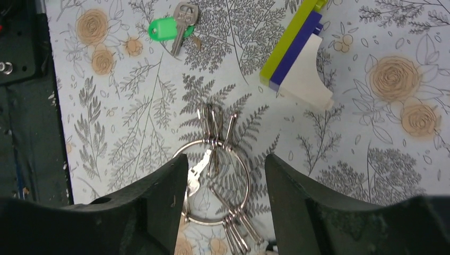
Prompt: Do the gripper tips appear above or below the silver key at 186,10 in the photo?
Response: Below.

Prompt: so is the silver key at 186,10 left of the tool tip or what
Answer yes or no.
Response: Yes.

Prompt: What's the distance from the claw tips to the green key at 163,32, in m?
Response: 0.157 metres.

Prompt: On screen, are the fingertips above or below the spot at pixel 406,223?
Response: Above.

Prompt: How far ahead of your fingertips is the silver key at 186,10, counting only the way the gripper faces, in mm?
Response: 157 millimetres.

